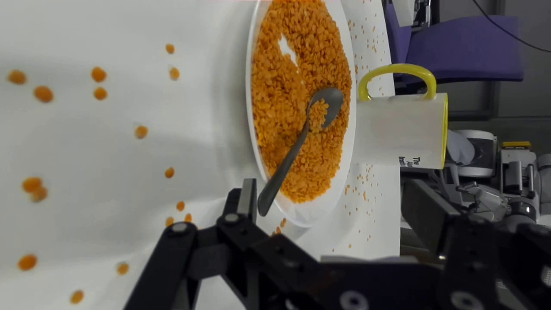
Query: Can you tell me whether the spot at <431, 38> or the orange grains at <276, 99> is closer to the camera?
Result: The orange grains at <276, 99>.
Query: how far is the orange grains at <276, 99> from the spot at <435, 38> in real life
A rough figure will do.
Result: Around 167 centimeters.
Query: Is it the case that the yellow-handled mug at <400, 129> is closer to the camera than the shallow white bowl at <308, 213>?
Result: No.
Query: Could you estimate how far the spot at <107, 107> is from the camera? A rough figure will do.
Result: Around 10 centimeters.
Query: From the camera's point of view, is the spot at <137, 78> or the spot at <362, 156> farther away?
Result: The spot at <362, 156>.
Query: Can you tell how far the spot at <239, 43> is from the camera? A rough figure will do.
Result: Around 16 centimeters.
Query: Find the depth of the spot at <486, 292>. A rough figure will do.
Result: Around 7 centimeters.
